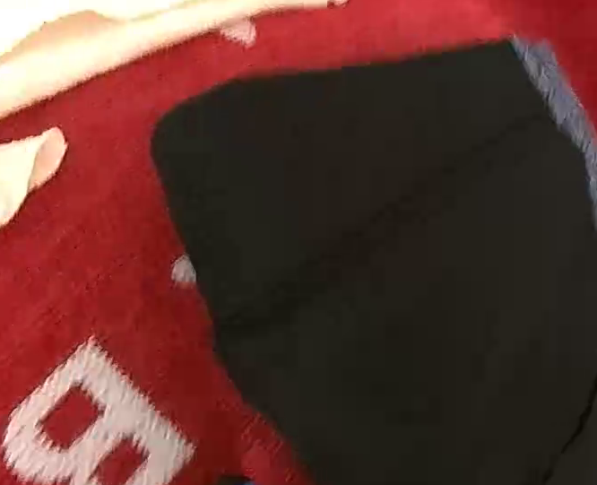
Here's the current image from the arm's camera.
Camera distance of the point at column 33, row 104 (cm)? 12.5 centimetres
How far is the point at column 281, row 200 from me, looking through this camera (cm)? 13.8 centimetres
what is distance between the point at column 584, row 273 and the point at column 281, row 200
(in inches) 4.8 inches
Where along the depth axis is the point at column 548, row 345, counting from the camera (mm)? 168 millimetres
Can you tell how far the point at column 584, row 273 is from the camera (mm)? 187 millimetres
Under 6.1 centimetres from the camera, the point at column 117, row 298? no
